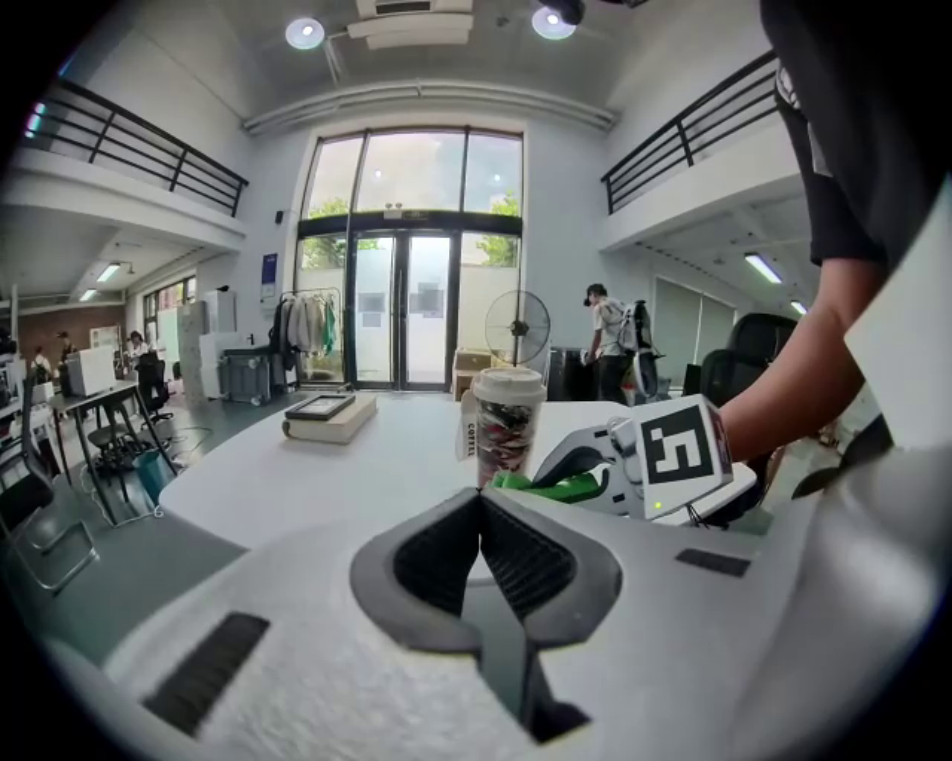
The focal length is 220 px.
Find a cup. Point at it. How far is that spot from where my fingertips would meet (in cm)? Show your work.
Where the fingertips would meet: at (490, 479), depth: about 11.0 cm
Cup: at (510, 394), depth: about 24.1 cm
Forward = object depth - fingertip depth = 24.1 - 11.0 = 13.1 cm
Right of the fingertips: about 3.0 cm
Down from the fingertips: about -3.4 cm
Straight-line distance = sqrt(forward^2 + right^2 + down^2) = sqrt(13.1^2 + 3.0^2 + (-3.4)^2) = 13.9 cm
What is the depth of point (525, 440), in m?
0.26
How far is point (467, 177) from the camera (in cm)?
283.7
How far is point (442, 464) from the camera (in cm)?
39.4
